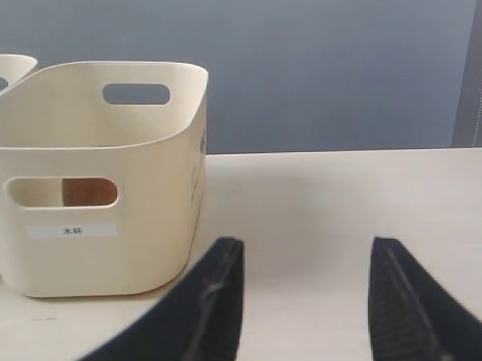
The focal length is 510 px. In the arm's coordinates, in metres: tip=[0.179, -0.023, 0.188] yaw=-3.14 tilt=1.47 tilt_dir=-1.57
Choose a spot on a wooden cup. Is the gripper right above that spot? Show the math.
Wooden cup: pixel (84, 192)
Where the gripper would land: below the image
Gap right in the image ≈ -0.217 m
Gap up in the image ≈ 0.335 m
Image right, in the arm's axes = (cos(yaw), sin(yaw)) = (cos(-3.14), sin(-3.14)) = (-1.000, -0.002)
Image up, in the arm's axes = (-sin(yaw), cos(yaw)) = (0.002, -1.000)
Move = gap right × image right + gap up × image up = -0.217 × (-1.000, -0.002) + 0.335 × (0.002, -1.000) = (0.218, -0.335) m
Goal = tip + move = (0.179, -0.023) + (0.218, -0.335) = (0.397, -0.358) m
Length of the move = √(0.218² + (-0.335)²) = 0.400 m
Lined up (within 0.02 m)? 0.400 ≥ 0.02, so no
